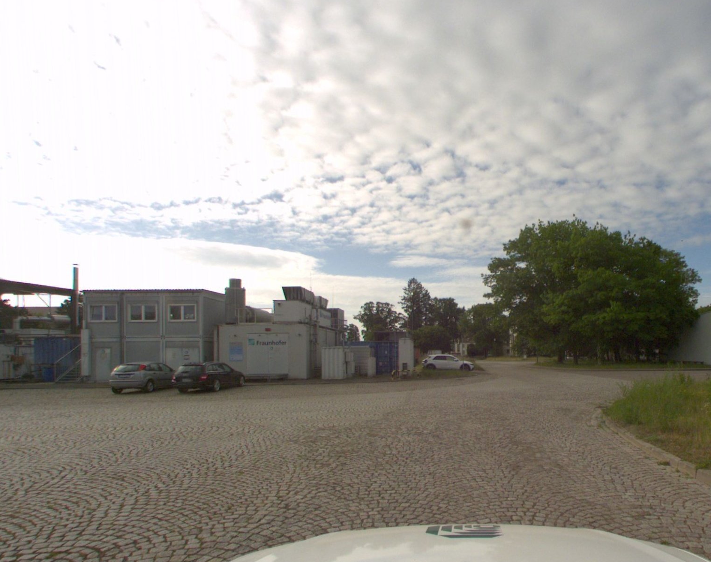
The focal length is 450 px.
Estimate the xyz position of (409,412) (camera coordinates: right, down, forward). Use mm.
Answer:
(1530, 3588, 12315)

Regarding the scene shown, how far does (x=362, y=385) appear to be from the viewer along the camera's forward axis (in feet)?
85.9

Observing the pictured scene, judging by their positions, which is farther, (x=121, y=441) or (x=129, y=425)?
(x=129, y=425)

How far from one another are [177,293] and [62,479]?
26.7 meters

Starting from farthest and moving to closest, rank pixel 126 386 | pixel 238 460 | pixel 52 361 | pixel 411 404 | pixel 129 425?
pixel 52 361 > pixel 126 386 > pixel 411 404 > pixel 129 425 > pixel 238 460

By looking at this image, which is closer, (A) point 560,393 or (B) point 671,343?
(A) point 560,393

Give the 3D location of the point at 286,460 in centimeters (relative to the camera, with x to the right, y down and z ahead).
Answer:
(-98, 262, 678)

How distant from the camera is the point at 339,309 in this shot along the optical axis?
40.0 metres

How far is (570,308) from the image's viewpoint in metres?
41.4

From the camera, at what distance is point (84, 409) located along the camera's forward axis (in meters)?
16.8

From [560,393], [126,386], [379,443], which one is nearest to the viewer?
[379,443]

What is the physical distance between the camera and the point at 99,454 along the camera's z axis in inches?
302

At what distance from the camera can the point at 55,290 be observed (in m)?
42.6

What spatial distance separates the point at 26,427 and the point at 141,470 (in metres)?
6.75

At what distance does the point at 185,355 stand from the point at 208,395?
983cm

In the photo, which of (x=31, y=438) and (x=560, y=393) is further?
(x=560, y=393)

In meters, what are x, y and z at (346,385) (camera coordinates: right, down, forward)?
(-0.39, 6.00, 26.77)

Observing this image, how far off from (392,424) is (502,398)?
285 inches

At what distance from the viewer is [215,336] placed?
3112 cm

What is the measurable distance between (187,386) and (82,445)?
47.9 feet

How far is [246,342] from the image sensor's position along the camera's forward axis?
30534 mm

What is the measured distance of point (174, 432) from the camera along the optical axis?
9673mm

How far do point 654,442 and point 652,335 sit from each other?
37371 millimetres
